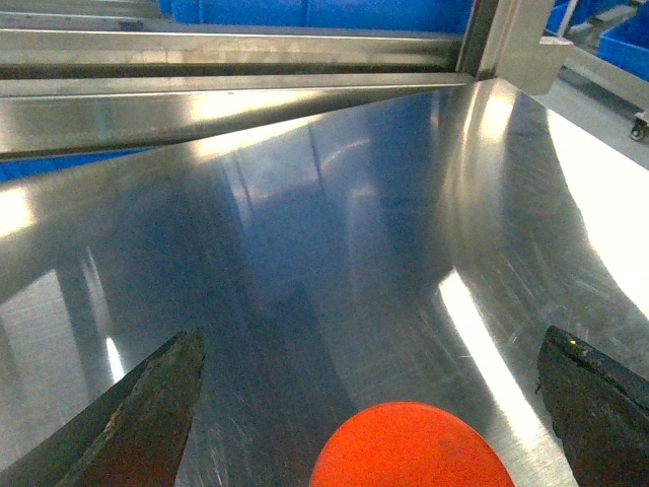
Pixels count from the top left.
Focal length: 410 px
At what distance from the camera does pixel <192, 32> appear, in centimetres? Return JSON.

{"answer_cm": 33.0}

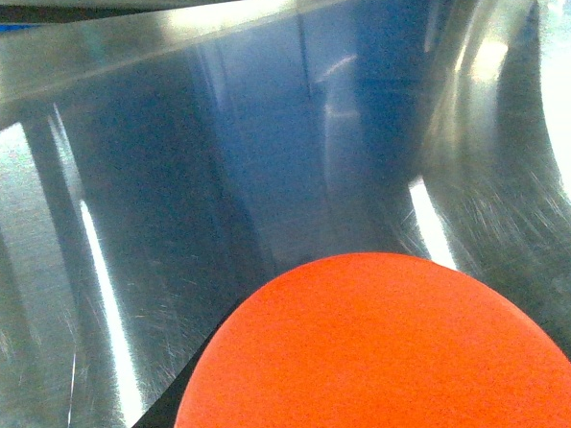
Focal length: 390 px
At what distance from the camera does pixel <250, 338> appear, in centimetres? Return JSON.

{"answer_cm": 6.5}

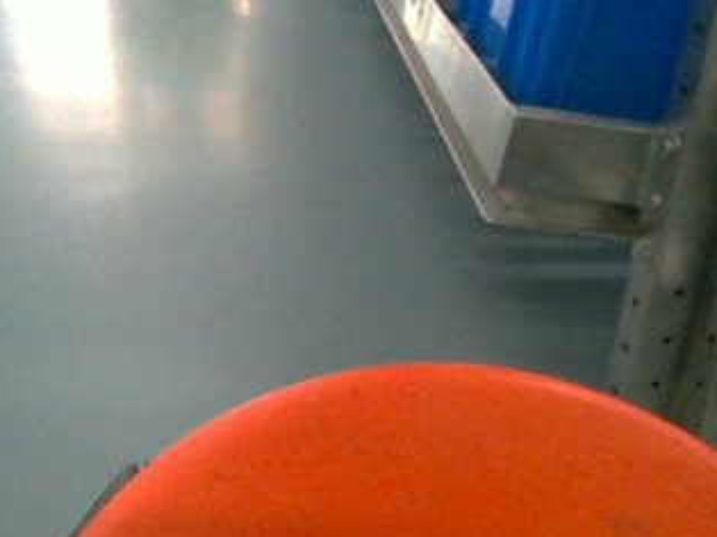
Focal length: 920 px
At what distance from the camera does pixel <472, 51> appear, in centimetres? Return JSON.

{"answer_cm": 101.3}

